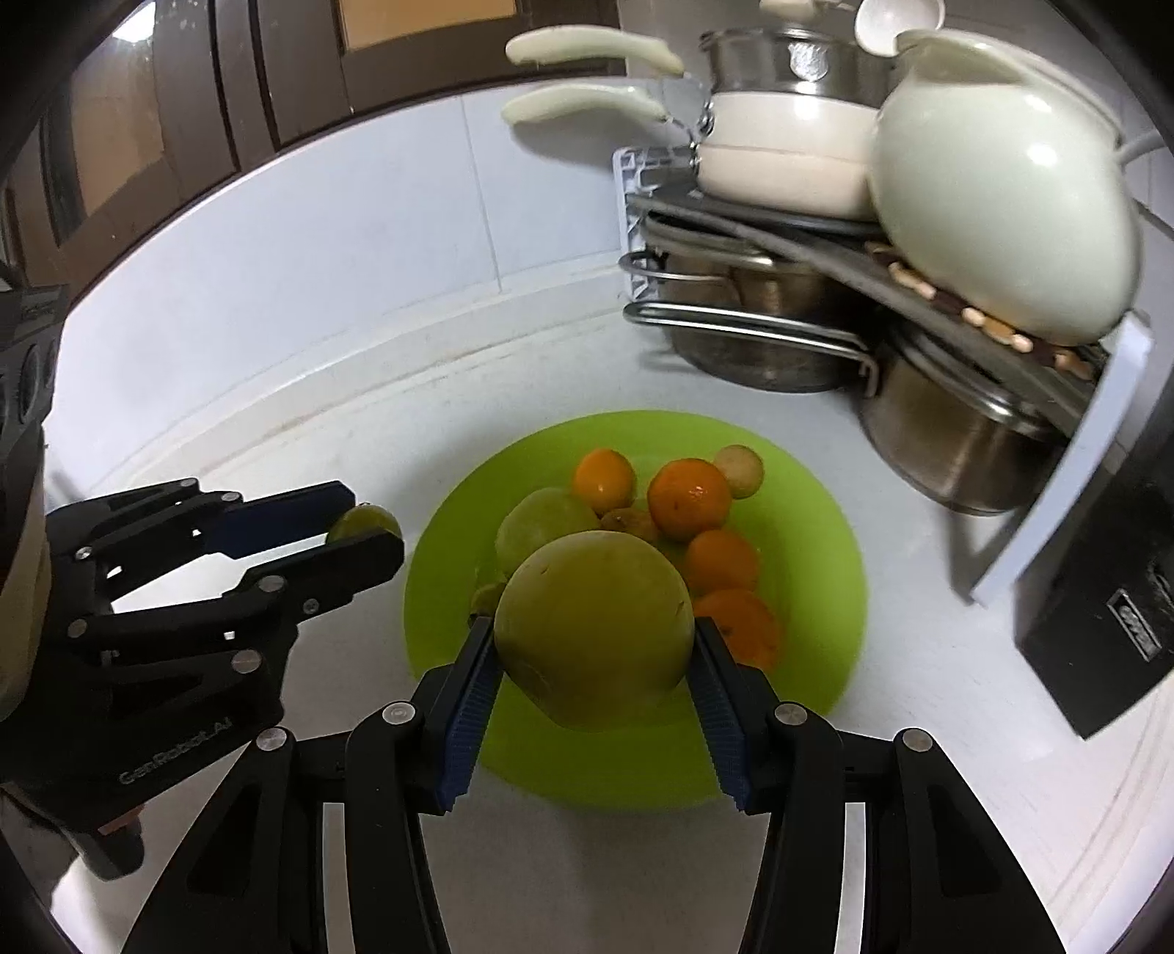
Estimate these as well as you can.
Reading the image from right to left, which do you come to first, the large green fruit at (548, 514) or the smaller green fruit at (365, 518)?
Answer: The large green fruit.
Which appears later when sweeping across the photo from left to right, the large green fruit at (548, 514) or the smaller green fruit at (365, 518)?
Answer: The large green fruit.
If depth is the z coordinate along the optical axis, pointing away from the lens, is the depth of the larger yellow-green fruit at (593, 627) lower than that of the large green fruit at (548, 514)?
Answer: Yes.
